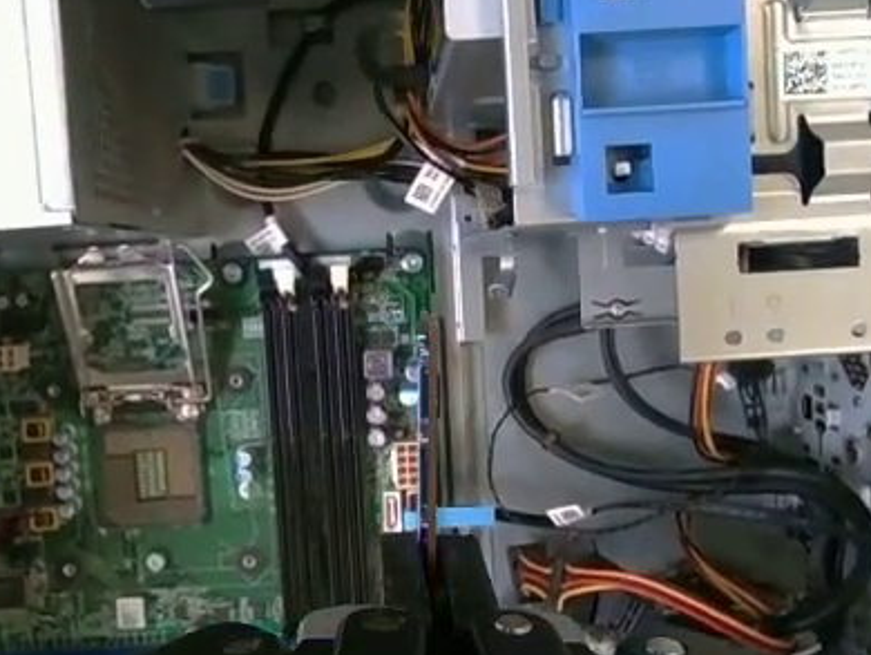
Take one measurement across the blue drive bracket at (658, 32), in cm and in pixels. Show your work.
Physical size ≈ 4.1 cm
Opposite edges: (563, 36), (744, 30)
Size in pixels = sqrt((744 - 563)^2 + (36 - 30)^2) = 181 px
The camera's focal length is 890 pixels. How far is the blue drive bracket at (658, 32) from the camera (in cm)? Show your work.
Depth = focal length * physical size / size in pixels = 890 * 4.1 / 181 = 20.2 cm
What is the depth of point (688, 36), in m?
0.20
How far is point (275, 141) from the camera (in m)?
0.36
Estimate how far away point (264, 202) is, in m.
0.35
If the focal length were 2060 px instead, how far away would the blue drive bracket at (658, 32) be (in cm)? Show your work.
Depth = focal length * physical size / size in pixels = 2060 * 4.1 / 181 = 46.7 cm
